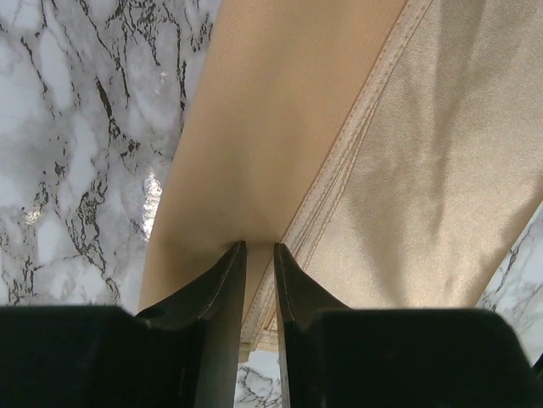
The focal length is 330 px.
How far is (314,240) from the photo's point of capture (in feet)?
0.513

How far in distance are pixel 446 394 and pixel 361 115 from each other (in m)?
0.123

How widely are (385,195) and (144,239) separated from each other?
0.364 ft

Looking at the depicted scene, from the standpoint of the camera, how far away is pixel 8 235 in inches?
5.18

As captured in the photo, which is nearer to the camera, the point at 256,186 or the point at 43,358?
the point at 43,358

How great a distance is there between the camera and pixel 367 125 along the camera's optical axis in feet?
0.456

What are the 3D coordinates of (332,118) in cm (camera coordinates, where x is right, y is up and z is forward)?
(2.3, 3.6, 13.4)

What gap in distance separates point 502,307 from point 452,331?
0.754 ft

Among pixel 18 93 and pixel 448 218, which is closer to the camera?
pixel 18 93

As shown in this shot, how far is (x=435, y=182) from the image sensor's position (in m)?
0.158

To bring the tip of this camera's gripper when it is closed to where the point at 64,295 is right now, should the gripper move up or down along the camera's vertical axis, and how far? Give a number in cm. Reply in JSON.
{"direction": "down", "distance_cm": 2.0}

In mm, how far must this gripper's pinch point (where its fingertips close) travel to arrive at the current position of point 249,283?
20

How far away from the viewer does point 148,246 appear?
14.5 centimetres

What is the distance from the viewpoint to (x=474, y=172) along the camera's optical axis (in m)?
0.161

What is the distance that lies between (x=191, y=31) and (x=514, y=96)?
0.140m

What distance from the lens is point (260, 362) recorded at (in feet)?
0.625

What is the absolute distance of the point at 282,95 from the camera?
12.4 cm

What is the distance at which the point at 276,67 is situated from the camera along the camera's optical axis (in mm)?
119

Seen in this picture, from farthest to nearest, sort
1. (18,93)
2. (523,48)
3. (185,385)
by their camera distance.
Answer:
(523,48) → (18,93) → (185,385)

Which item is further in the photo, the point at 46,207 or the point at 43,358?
the point at 46,207

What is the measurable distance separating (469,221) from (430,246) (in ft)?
0.079

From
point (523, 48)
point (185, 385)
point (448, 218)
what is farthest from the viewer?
point (448, 218)

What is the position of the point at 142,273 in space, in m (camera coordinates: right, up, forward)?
(-0.060, -0.030, 0.151)

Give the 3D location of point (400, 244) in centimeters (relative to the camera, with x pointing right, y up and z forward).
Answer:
(6.5, -1.9, 17.0)

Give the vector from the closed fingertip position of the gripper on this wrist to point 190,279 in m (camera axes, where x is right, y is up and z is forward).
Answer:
(-0.031, -0.013, 0.000)

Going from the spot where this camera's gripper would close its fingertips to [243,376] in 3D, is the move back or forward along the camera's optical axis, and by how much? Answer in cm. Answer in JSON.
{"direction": "forward", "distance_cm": 4.4}

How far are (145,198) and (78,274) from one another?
0.156ft
